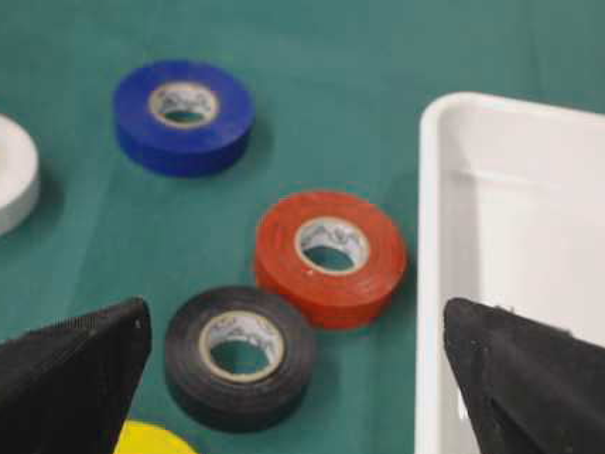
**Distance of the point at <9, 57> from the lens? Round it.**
51 cm

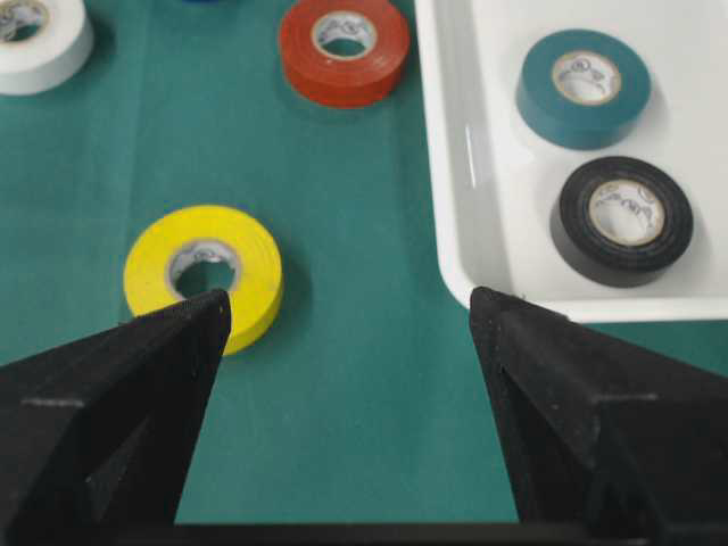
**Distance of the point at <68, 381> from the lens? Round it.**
10 cm

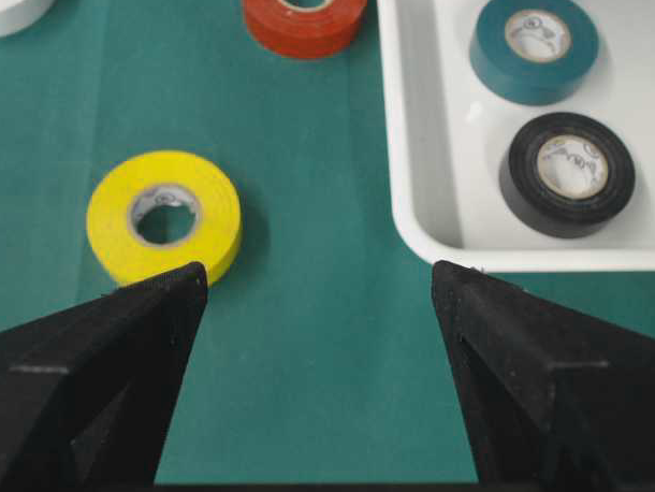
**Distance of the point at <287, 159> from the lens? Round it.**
37 cm

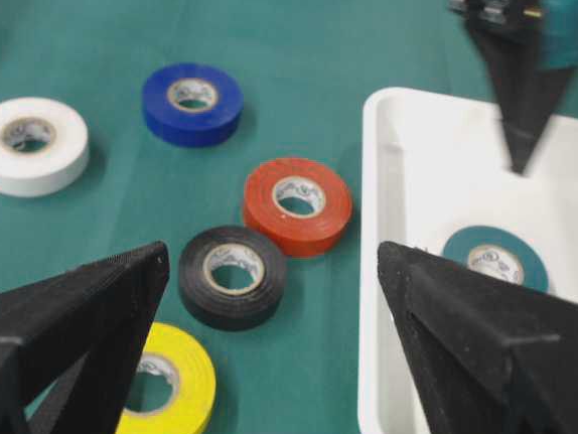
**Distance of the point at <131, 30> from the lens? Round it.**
54 cm

